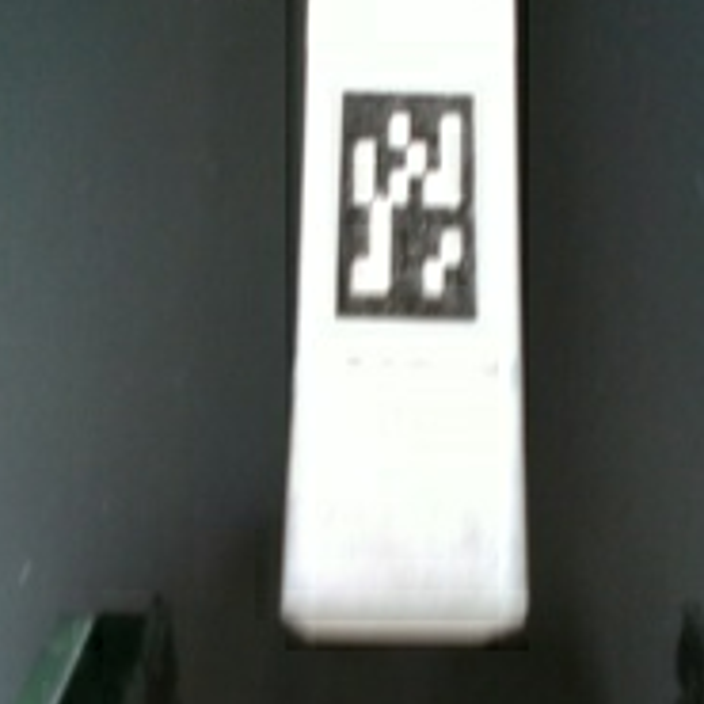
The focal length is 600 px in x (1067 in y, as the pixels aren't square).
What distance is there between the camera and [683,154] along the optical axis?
11.7 cm

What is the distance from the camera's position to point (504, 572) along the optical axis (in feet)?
0.249

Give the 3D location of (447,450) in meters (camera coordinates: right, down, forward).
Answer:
(0.013, 0.007, 0.079)

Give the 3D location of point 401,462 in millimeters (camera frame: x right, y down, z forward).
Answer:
(7, 8, 79)

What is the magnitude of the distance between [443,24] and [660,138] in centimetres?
5.6

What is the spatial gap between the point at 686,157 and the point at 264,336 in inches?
3.37

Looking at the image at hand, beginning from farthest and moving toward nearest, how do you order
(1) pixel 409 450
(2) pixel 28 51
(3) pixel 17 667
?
(2) pixel 28 51, (3) pixel 17 667, (1) pixel 409 450

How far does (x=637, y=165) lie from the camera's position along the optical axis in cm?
11.7

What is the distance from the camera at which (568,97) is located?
0.120m

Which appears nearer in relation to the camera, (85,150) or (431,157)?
(431,157)

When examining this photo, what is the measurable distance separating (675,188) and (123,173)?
10.9 centimetres

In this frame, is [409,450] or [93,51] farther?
[93,51]

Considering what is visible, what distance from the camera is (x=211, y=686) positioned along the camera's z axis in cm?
10.4

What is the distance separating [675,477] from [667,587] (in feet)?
0.037

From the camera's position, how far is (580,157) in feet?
0.386

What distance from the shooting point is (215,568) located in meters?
0.107

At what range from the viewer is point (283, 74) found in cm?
12.3

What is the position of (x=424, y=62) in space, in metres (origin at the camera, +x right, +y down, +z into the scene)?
(0.011, -0.024, 0.089)

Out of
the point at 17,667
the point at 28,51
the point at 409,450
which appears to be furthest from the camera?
the point at 28,51

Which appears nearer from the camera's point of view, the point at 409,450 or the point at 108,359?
the point at 409,450

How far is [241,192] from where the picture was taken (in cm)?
11.9

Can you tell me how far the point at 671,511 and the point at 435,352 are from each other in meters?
0.054
